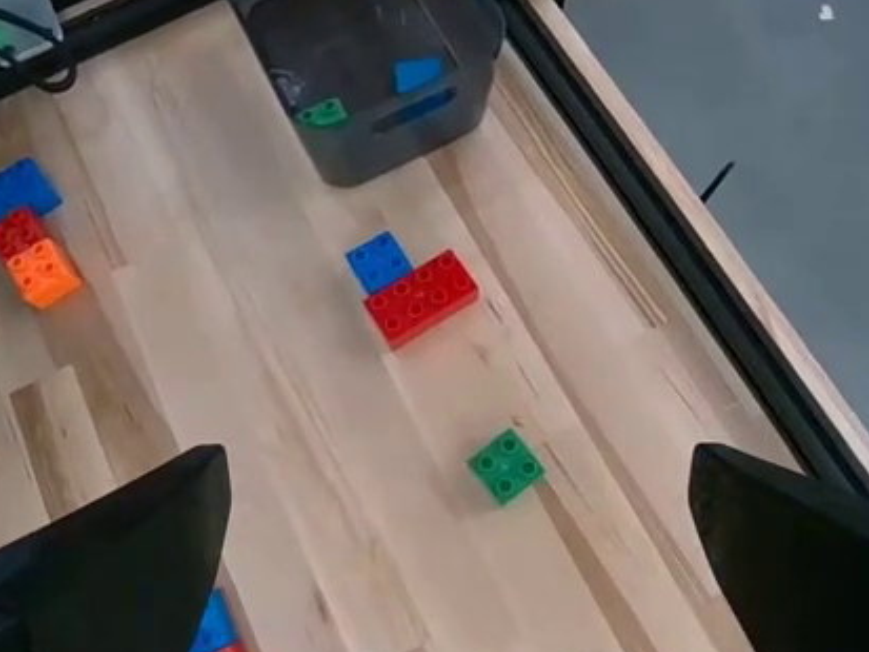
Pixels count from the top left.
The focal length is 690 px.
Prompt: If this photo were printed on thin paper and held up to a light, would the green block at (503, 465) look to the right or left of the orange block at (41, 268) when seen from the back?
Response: Left.

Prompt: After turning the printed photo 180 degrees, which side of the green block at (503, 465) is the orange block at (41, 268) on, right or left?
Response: Right.

